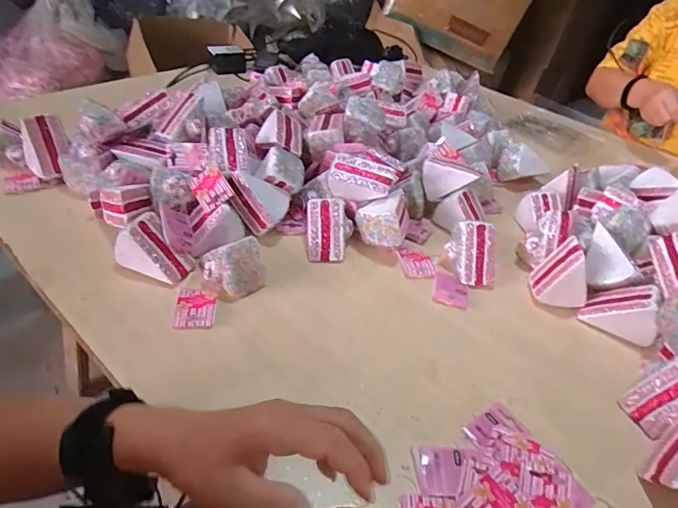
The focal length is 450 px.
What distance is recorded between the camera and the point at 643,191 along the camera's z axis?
2.524ft

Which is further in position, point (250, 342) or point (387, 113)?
point (387, 113)

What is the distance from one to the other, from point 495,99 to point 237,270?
2.830ft

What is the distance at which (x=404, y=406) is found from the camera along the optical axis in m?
0.465

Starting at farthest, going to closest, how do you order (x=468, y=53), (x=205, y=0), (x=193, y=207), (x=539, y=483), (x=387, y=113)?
(x=468, y=53)
(x=205, y=0)
(x=387, y=113)
(x=193, y=207)
(x=539, y=483)

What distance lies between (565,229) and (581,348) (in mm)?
160

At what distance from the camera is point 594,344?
0.568 m

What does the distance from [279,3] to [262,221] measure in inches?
52.41

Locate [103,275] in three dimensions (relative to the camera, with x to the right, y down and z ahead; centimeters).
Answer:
(-27.4, 2.5, 52.5)

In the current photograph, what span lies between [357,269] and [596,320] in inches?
12.40

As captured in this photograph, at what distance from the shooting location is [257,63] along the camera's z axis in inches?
35.92

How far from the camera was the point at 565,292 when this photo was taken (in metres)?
0.583

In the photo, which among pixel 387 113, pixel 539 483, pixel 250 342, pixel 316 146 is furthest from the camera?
pixel 387 113

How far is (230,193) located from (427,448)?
0.365 m

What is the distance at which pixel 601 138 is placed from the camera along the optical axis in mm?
1071

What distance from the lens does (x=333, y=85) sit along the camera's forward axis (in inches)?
33.46

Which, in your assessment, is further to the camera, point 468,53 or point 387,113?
point 468,53

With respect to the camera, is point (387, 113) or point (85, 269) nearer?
point (85, 269)

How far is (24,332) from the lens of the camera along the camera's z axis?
1.173 metres

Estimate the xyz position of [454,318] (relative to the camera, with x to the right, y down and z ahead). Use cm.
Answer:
(14.4, 8.2, 56.5)

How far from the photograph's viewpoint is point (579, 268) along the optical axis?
1.823 ft

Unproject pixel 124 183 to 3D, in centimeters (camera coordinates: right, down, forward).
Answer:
(-27.0, -8.9, 56.5)

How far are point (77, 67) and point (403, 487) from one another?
1537mm
